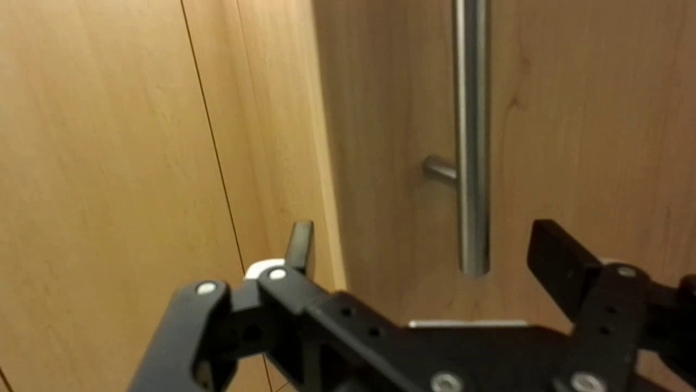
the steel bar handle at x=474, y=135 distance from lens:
13.2 cm
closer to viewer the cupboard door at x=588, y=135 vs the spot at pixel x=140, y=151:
the cupboard door at x=588, y=135
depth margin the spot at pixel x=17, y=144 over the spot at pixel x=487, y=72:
44.9 cm
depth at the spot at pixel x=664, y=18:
19.1 cm
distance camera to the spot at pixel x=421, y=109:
15.5 cm
